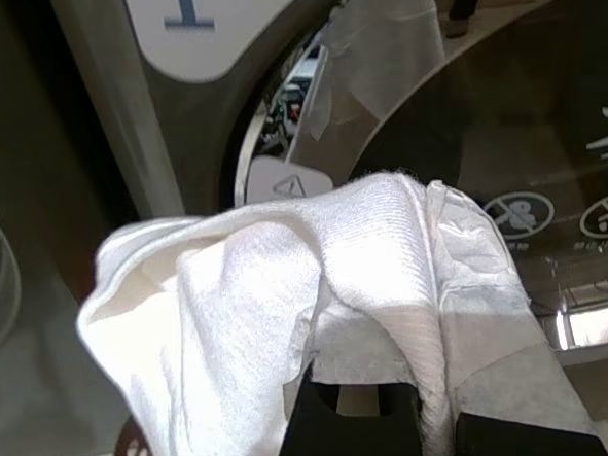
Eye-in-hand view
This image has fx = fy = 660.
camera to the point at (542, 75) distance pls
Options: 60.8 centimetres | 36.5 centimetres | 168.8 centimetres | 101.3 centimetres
36.5 centimetres
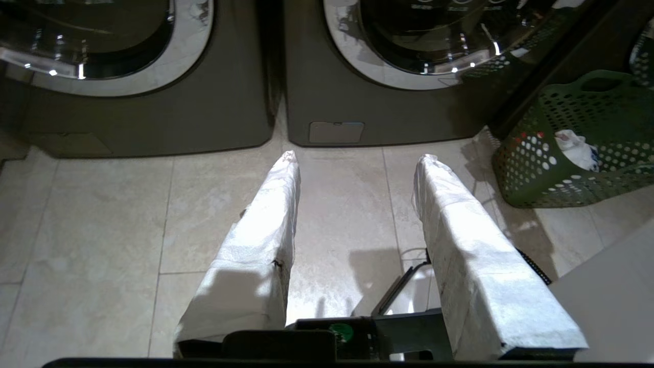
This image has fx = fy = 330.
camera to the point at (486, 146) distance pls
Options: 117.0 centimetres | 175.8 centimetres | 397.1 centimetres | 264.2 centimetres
117.0 centimetres
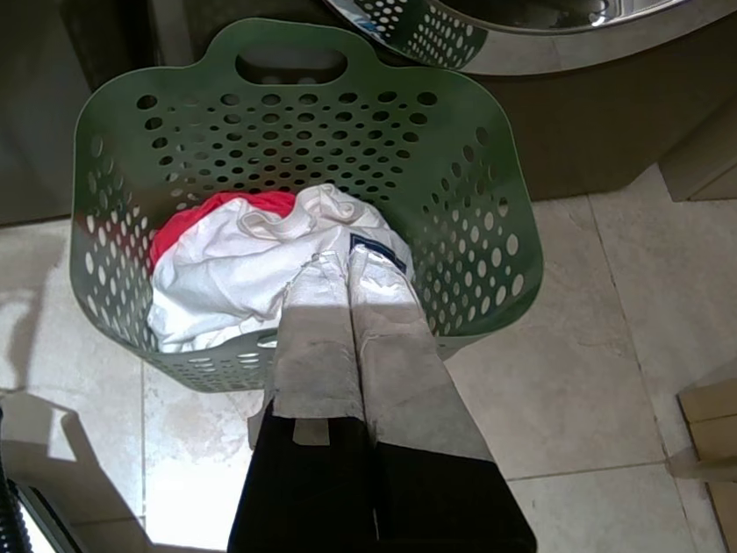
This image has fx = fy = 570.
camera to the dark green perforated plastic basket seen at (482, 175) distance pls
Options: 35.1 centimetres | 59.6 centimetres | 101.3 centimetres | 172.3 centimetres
59.6 centimetres
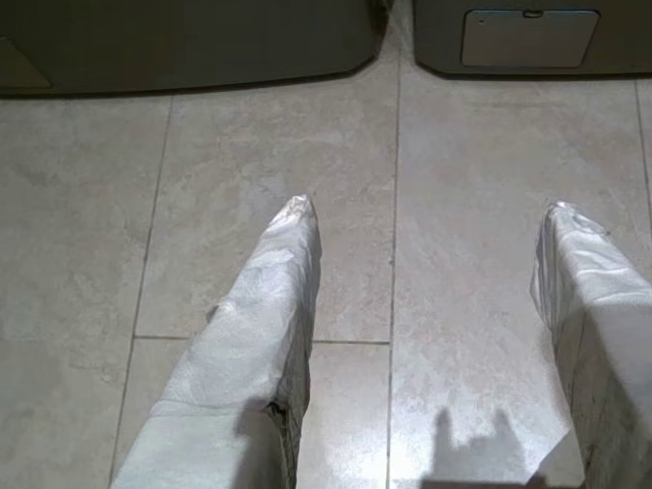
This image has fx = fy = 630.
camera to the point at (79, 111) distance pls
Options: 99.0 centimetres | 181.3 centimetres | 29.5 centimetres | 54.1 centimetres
99.0 centimetres
